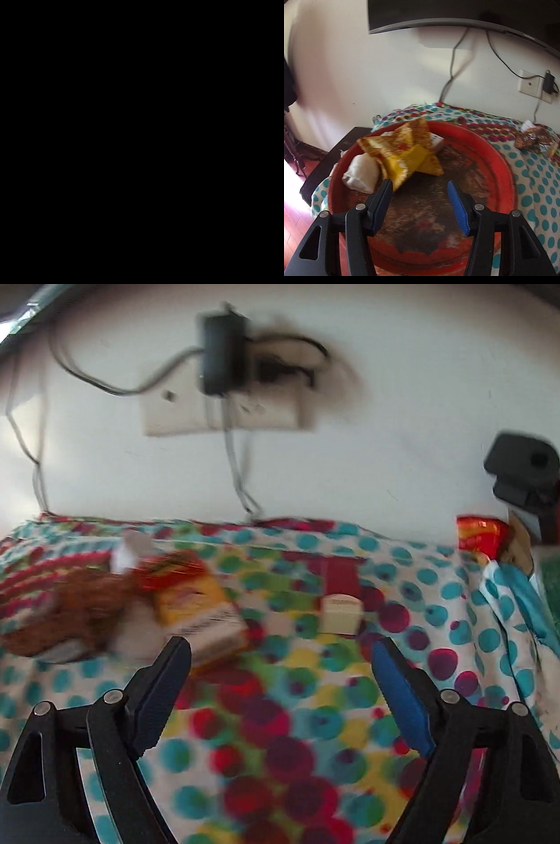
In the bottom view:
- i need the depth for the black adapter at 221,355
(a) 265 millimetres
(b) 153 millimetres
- (b) 153 millimetres
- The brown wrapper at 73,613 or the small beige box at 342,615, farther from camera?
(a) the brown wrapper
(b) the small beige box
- (b) the small beige box
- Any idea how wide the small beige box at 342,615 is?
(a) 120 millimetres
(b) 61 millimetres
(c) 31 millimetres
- (c) 31 millimetres
